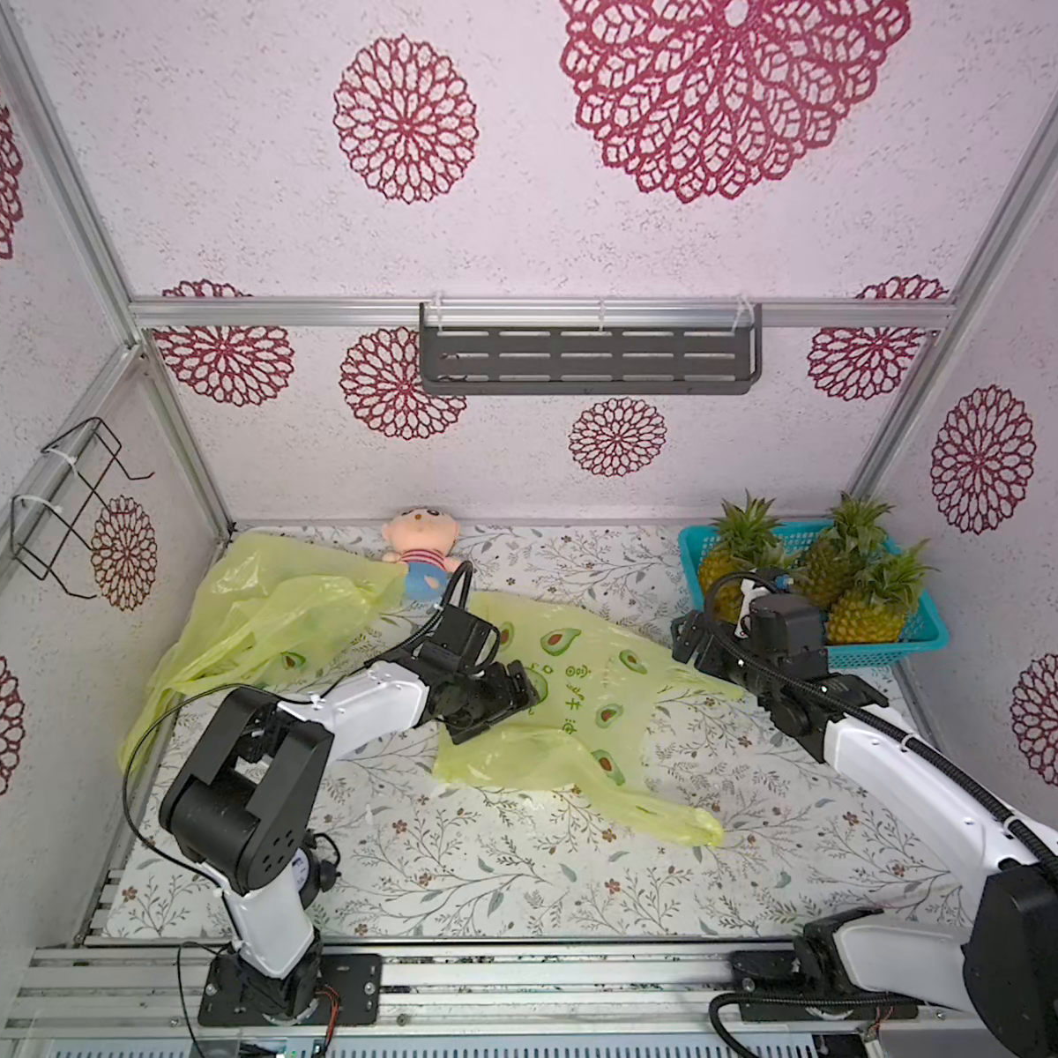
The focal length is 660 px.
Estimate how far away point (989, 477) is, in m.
0.921
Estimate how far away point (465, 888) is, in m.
0.835
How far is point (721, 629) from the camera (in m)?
0.770
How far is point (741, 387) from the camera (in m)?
0.960
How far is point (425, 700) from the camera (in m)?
0.673
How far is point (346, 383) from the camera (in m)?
1.055
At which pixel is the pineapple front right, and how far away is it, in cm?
(875, 610), 95.2 cm
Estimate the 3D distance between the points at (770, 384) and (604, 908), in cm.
83.0
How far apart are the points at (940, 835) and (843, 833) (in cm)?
42.4
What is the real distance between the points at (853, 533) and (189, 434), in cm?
107.1
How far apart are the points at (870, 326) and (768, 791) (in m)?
0.705
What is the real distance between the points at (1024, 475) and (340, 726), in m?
0.911
